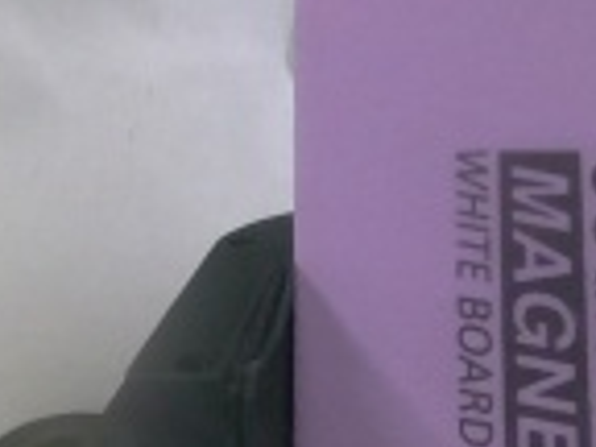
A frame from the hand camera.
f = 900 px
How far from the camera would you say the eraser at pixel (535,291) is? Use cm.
Depth: 8.5 centimetres.
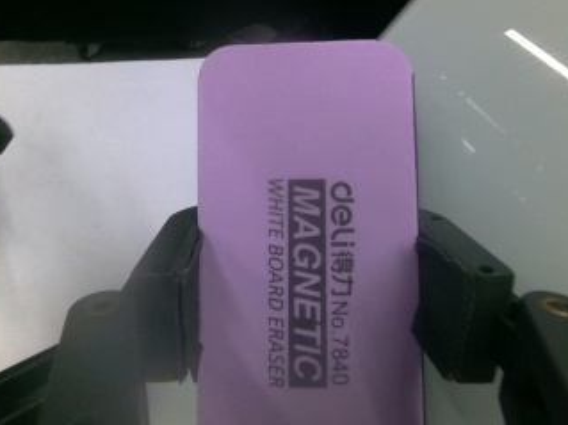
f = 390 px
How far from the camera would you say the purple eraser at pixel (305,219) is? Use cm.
Depth: 8.7 centimetres.
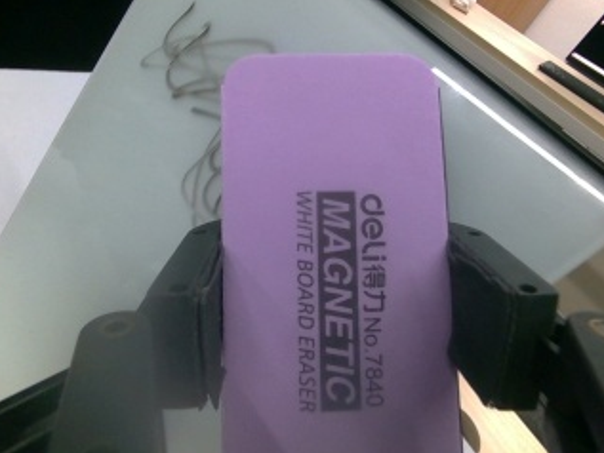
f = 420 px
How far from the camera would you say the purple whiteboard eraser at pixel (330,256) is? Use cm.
Depth: 8.8 centimetres.
